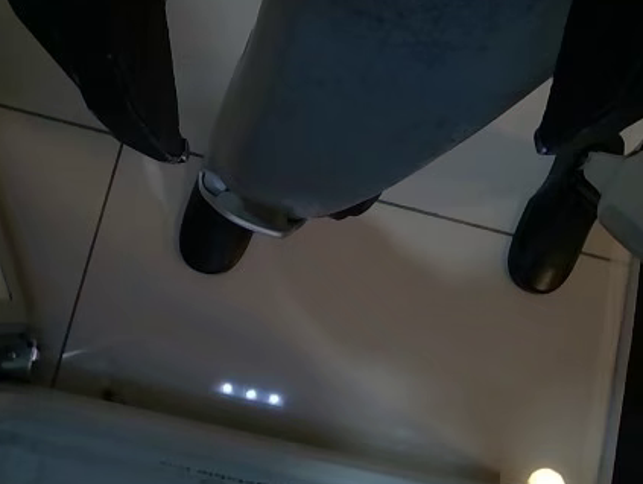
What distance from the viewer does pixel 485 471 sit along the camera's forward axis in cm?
60.5

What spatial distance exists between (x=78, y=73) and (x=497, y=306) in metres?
0.59

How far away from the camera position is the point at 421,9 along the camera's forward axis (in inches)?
4.24

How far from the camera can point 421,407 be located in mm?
604

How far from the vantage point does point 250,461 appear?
49.6 centimetres

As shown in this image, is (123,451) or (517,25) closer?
(517,25)

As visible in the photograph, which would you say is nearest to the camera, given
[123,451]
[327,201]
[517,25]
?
[517,25]

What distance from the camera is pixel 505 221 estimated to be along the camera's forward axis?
24.92 inches

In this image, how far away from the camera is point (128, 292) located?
22.80 inches

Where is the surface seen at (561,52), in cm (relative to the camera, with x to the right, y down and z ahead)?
(3.8, -3.0, 9.5)

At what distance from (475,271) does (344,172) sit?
46.8 cm

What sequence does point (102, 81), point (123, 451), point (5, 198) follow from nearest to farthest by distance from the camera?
point (102, 81), point (123, 451), point (5, 198)

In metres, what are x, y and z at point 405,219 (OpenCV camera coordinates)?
(0.086, -0.022, 0.620)

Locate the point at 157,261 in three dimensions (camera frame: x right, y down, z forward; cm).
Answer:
(-16.0, 1.9, 58.6)

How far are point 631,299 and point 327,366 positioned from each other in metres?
0.33

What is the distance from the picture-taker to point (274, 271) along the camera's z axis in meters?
0.60

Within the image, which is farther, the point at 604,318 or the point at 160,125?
the point at 604,318

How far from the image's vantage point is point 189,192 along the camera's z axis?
0.60 metres

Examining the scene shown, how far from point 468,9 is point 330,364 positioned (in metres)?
0.52

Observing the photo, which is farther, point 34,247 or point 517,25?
point 34,247

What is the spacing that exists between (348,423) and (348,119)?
49.0 centimetres

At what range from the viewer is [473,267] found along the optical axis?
2.046ft

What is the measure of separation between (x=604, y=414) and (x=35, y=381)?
22.25 inches
